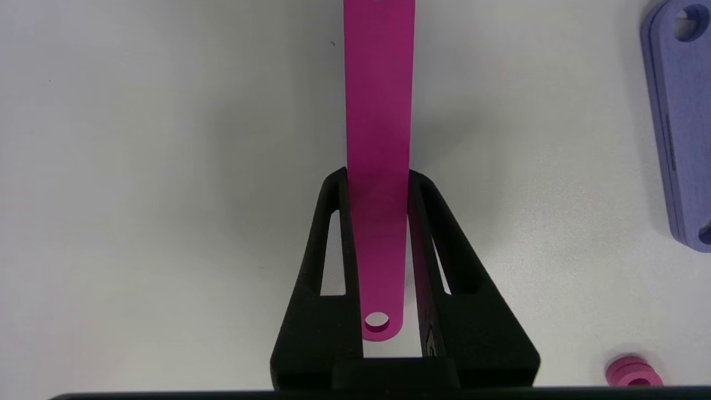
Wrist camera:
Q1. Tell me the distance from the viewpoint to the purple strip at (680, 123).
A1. 113 millimetres.

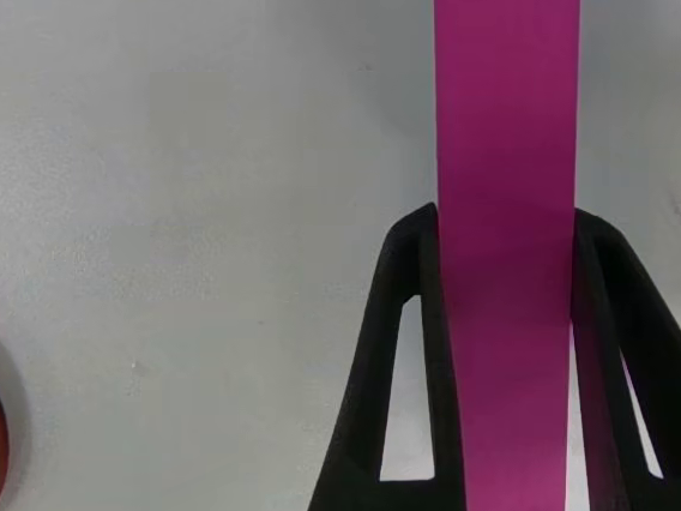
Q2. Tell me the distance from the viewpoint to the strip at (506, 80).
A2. 103 millimetres.

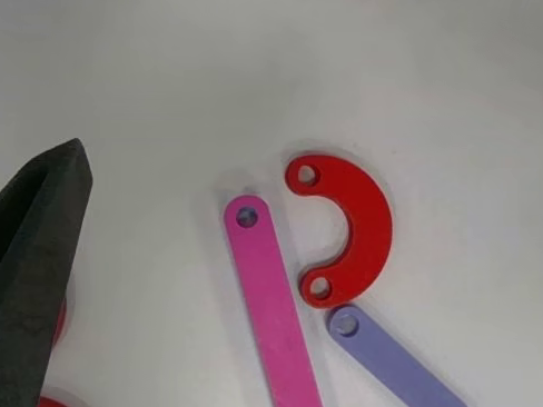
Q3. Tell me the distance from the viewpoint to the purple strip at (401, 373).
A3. 324 millimetres.

